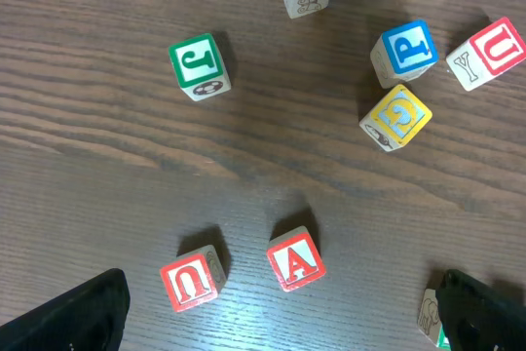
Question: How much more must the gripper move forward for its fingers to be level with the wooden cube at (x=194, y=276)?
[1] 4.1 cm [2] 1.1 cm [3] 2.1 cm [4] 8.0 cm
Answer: 4

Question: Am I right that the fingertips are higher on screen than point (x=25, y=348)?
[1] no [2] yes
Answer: 2

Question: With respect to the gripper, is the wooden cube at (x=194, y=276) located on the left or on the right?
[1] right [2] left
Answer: 2

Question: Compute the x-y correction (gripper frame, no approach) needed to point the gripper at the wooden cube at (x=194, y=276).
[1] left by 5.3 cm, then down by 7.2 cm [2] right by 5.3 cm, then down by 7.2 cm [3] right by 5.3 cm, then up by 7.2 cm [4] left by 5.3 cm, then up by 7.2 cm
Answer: 1

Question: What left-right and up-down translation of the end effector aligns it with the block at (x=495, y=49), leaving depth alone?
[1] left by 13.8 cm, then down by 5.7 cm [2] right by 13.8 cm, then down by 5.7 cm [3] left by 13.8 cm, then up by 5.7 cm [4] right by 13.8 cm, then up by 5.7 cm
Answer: 4

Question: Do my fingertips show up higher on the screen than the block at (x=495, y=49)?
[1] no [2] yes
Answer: 1

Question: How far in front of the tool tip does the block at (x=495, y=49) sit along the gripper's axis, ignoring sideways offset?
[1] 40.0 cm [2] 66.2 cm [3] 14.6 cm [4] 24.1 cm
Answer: 3

